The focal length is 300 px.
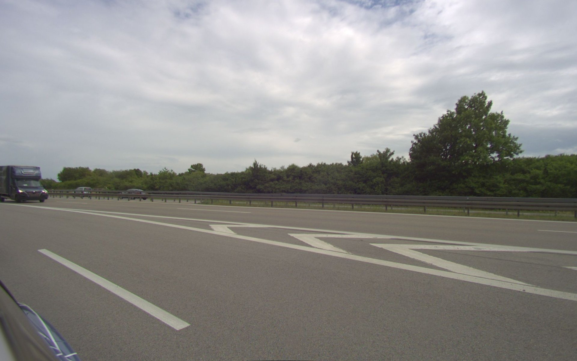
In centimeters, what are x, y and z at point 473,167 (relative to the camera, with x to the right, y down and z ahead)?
(1938, -116, 3069)

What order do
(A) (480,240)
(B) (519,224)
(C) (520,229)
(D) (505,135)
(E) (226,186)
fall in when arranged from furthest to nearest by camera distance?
(E) (226,186)
(D) (505,135)
(B) (519,224)
(C) (520,229)
(A) (480,240)

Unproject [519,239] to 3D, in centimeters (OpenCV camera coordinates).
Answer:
(595, 148, 757)

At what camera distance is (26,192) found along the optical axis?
28.5 metres

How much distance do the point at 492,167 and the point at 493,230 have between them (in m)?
28.1

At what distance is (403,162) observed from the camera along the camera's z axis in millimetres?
37812

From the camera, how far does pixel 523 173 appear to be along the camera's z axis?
31.6 metres

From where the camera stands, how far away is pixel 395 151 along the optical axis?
38650 millimetres

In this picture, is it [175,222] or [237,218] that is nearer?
[175,222]

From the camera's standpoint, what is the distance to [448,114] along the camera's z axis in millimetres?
35796

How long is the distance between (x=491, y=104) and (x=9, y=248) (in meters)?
39.4

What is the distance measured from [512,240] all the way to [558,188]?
89.3ft

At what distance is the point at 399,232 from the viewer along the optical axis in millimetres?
8949

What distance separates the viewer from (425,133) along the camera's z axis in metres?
34.3

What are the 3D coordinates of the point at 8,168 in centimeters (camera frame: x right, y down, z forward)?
(-2699, -108, 2934)

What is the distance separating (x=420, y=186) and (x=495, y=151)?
8478mm

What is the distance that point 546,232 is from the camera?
9104 millimetres

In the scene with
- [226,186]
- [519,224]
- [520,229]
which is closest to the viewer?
[520,229]

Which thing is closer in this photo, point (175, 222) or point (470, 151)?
point (175, 222)

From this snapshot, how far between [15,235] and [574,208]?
812 inches

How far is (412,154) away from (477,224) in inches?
1122

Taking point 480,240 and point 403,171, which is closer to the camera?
point 480,240

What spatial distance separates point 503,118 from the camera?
1323 inches
